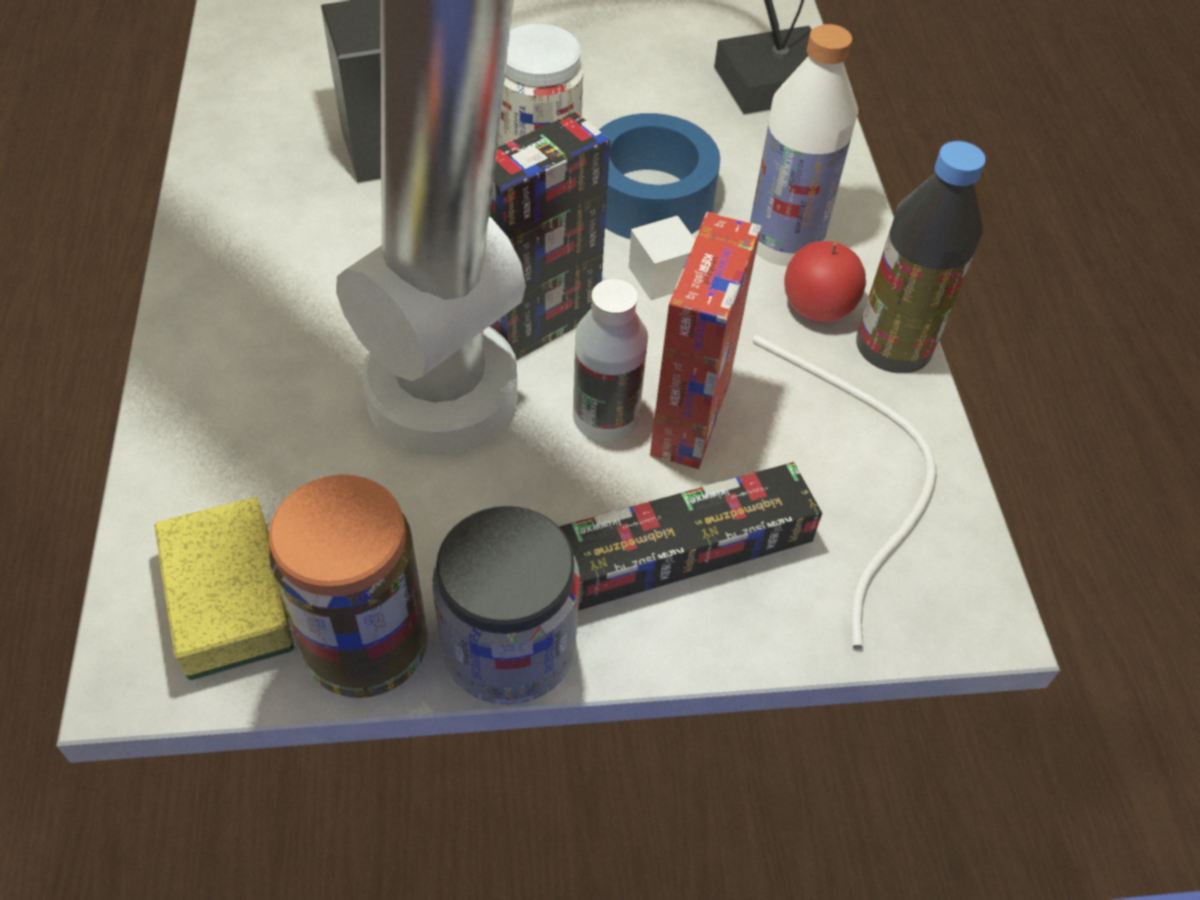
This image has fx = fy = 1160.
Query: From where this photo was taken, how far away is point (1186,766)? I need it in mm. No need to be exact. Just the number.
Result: 1721
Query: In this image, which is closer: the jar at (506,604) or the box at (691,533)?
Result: jar
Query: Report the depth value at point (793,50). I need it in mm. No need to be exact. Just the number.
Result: 1106
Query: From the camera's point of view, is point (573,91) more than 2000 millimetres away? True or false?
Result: False.
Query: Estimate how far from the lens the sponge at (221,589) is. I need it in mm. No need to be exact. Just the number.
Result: 733
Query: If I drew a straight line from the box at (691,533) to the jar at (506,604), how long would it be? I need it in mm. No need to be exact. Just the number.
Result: 164
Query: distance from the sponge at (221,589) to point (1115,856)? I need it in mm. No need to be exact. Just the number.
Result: 1406
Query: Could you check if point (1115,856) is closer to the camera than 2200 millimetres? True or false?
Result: True.
